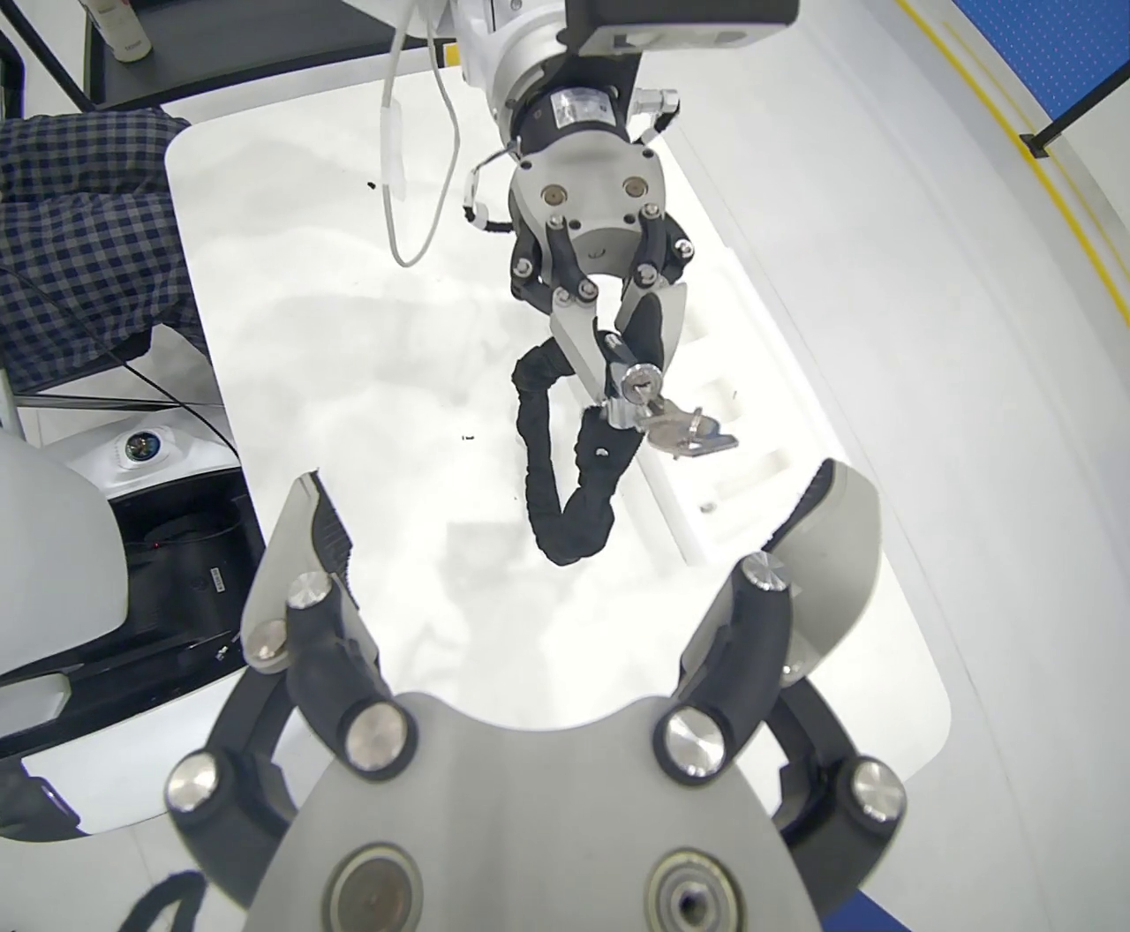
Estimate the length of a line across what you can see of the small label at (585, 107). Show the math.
Actual span ≈ 3.0 cm
Endpoints: (552, 109), (612, 106)
Span in the image = √((612 − 552)² + (109 − 106)²) = 60 px
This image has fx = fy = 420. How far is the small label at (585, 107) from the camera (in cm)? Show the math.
Depth = focal length × actual span ÷ span in the image = 420 × 3.0 ÷ 60 = 21.0 cm
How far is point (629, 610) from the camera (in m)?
0.421
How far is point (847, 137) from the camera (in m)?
1.483
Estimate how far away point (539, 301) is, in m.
0.203
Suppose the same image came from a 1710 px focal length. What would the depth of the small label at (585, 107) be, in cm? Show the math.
Depth = focal length × actual span ÷ span in the image = 1710 × 3.0 ÷ 60 = 85.5 cm
